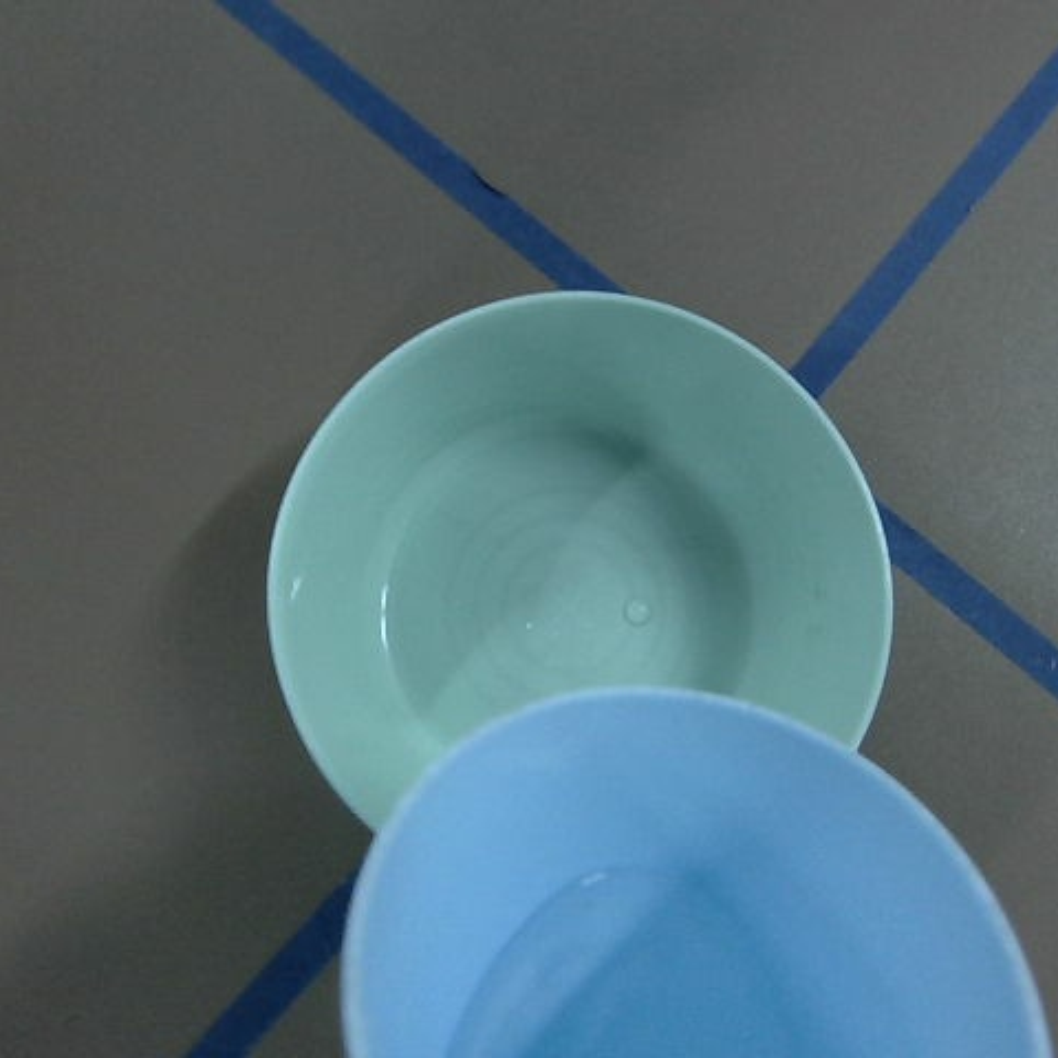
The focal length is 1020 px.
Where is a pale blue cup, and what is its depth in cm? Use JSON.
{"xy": [629, 871], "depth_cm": 15.5}
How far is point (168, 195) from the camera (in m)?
0.255
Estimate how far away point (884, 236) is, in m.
0.260
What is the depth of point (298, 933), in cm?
22.6
